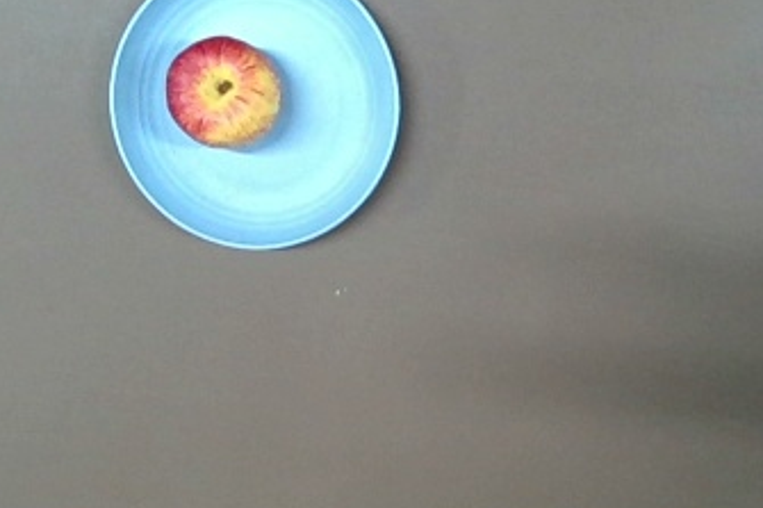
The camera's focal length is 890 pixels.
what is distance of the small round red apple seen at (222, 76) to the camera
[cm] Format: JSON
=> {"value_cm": 56.3}
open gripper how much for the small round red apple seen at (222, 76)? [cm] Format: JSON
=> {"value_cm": 7.1}
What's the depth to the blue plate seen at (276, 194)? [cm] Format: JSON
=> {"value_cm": 63.0}
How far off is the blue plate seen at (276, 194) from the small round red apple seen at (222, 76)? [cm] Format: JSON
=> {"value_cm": 10.1}
